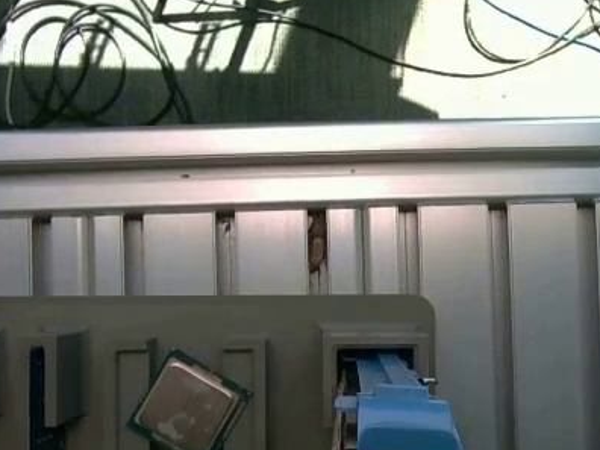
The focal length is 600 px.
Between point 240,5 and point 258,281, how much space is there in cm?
97.0

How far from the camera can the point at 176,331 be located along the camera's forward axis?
0.822ft

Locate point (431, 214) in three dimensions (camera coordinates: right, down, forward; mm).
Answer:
(58, -5, 262)

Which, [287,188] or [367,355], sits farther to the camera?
[287,188]

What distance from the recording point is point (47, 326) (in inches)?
9.97

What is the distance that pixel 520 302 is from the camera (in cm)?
25.5

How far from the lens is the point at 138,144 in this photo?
10.73 inches

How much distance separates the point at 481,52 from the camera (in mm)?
1100

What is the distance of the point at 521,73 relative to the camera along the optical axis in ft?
3.573

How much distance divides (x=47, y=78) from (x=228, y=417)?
1063 millimetres

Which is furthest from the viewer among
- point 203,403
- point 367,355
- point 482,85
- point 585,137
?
point 482,85

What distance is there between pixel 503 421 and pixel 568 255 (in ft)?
0.261

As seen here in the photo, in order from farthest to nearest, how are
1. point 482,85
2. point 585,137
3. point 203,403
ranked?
point 482,85 → point 585,137 → point 203,403

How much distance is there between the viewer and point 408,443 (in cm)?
10.7

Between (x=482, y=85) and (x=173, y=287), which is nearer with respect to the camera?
(x=173, y=287)

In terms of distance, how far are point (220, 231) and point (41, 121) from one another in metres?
0.992

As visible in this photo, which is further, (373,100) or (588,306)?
(373,100)

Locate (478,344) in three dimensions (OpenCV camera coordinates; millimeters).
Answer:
(78, 52, 254)

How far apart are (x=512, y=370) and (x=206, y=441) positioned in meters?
0.134

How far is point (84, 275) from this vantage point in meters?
0.268

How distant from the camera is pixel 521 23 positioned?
1.102 m

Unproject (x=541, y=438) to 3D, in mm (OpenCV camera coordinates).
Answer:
(106, 94, 247)

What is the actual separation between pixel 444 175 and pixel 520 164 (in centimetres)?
3.5
